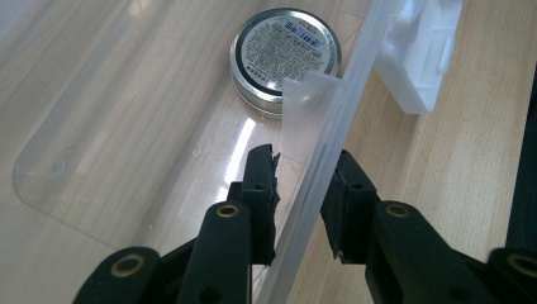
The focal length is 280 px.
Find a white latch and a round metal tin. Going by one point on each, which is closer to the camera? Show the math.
White latch: pixel (421, 57), depth ≈ 12.6 cm
Round metal tin: pixel (285, 51), depth ≈ 16.6 cm
Depths: 12.6 < 16.6
Closer: white latch
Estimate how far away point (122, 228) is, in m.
0.167
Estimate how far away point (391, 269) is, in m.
0.061
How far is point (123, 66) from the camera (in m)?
0.198
